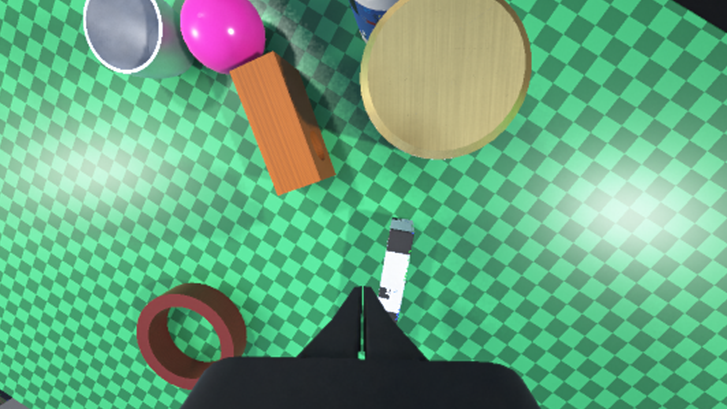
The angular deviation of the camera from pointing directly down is 13 deg.
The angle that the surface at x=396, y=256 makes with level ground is 0 deg.
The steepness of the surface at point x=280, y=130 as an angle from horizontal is 0 deg.
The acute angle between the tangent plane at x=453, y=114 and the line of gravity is 90 deg.
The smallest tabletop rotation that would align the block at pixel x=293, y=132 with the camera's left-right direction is 71 deg.
